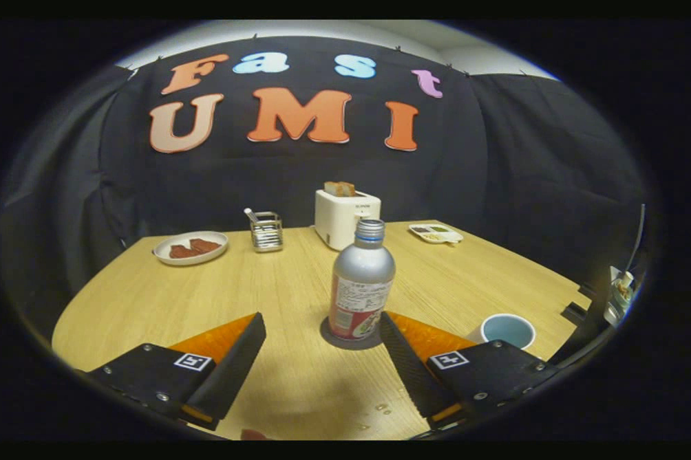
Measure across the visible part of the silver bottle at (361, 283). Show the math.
True size ≈ 5.9 cm
Edge pixels: (332, 277), (390, 290)
Size in pixels = √((390 − 332)² + (290 − 277)²) = 59 px
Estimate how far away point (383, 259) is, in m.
0.201
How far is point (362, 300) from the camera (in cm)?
20.9
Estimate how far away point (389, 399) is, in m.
0.162
